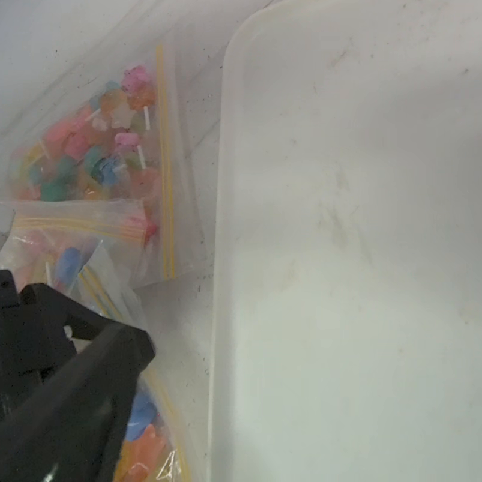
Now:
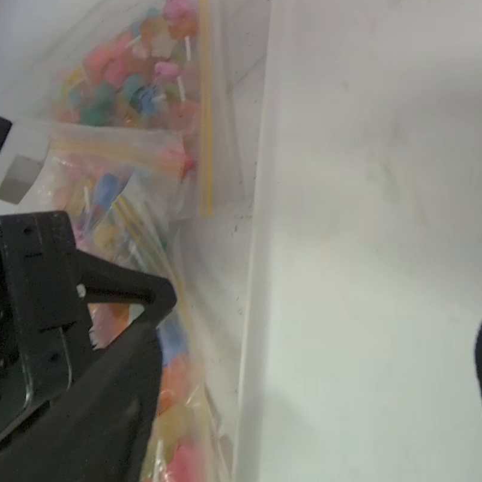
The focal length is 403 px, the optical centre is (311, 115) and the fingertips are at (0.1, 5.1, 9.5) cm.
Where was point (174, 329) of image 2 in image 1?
[145, 398]
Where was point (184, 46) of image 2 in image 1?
[143, 116]
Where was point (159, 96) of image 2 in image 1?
[120, 166]
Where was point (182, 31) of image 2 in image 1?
[141, 102]
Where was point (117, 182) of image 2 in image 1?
[79, 254]
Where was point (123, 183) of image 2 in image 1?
[86, 255]
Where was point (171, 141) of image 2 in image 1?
[133, 209]
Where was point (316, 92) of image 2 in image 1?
[267, 149]
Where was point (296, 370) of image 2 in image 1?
[263, 417]
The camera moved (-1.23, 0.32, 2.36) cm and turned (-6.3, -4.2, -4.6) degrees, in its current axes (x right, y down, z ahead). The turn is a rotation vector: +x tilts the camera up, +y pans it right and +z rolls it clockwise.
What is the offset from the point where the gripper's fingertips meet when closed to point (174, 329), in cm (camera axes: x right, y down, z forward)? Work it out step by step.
Match in image 1: (145, 398)
Lens distortion: small, but non-square pixels can throw off triangulation
Estimated depth ≈ 24.8 cm
Right of the camera ≈ -8.4 cm
Down from the camera ≈ 12.4 cm
From the fingertips = (right, down, depth) − fingertips = (-8.4, 12.4, 24.8) − (0.1, 5.1, 9.5) = (-8.5, 7.3, 15.3) cm
If I closed now, would that point be between the fingertips? no
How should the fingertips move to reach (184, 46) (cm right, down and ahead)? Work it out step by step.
Match in image 1: (143, 116)
Lens distortion: small, but non-square pixels can throw off triangulation
Estimated depth ≈ 31.1 cm
Right of the camera ≈ -9.8 cm
Down from the camera ≈ -4.9 cm
From the fingertips = (right, down, depth) − fingertips = (-9.8, -4.9, 31.1) − (0.1, 5.1, 9.5) = (-9.9, -10.0, 21.6) cm
If I closed now, would that point be between the fingertips? no
